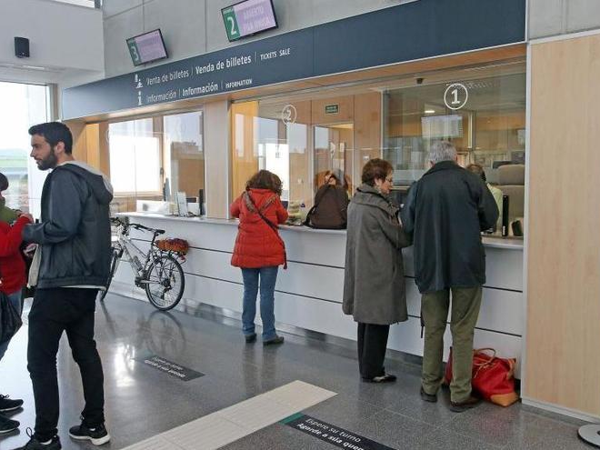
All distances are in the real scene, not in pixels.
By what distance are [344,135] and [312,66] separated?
133 cm

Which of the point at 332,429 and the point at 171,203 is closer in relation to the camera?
the point at 332,429

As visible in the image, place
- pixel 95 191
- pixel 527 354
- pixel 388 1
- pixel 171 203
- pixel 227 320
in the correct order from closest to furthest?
pixel 95 191 → pixel 527 354 → pixel 388 1 → pixel 227 320 → pixel 171 203

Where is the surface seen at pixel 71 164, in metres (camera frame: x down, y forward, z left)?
(-0.31, 3.07, 1.18)

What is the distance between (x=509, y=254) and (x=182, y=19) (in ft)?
14.3

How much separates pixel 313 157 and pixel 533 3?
126 inches

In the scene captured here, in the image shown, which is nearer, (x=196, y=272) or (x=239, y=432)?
(x=239, y=432)

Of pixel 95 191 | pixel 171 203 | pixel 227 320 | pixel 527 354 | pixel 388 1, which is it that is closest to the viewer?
pixel 95 191

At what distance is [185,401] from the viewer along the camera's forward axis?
12.7ft

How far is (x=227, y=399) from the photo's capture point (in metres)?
3.89

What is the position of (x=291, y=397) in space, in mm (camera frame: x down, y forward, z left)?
(1144, 3902, 57)

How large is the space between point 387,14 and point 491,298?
218cm

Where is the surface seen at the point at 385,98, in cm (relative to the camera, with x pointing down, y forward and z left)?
(-122, 568, -83)

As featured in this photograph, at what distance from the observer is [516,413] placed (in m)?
3.61

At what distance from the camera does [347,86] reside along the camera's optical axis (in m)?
5.33

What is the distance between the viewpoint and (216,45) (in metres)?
5.99

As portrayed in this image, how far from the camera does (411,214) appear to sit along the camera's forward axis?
12.7 feet

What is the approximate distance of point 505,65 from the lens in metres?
4.24

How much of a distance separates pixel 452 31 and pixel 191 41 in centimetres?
330

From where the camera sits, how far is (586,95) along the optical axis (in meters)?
3.31

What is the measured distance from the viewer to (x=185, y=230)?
21.5ft

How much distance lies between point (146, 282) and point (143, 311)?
1.06 feet

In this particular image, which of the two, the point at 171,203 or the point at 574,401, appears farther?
the point at 171,203
